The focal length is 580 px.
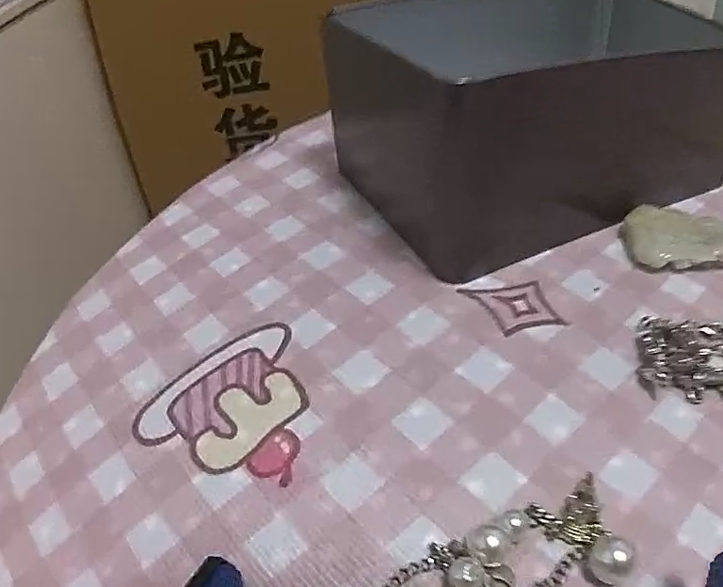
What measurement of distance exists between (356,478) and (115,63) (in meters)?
0.88

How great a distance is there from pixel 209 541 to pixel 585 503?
3.57 inches

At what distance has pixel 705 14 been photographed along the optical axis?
1.23m

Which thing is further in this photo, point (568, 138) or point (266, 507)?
point (568, 138)

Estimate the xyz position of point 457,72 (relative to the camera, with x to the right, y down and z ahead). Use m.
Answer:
(0.038, -0.098, 0.241)

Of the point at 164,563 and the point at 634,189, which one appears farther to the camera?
the point at 634,189

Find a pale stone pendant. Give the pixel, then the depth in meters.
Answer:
(682, 240), 0.177 meters

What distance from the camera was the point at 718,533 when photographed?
0.11m

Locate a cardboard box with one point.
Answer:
[254, 23]

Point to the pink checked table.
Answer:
[386, 400]

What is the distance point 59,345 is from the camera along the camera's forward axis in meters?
0.19

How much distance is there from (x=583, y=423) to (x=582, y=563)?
39 millimetres

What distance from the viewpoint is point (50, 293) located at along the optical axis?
29.43 inches

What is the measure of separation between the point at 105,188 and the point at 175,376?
831mm

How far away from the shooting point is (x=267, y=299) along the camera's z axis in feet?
0.62

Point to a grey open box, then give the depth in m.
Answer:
(537, 127), 0.155 m

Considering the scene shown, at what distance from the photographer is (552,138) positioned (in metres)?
0.16

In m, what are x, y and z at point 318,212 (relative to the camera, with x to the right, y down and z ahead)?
(-0.017, -0.031, 0.220)

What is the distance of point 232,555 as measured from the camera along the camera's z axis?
0.12 metres

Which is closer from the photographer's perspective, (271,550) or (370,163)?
(271,550)

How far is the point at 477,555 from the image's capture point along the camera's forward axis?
0.383 feet
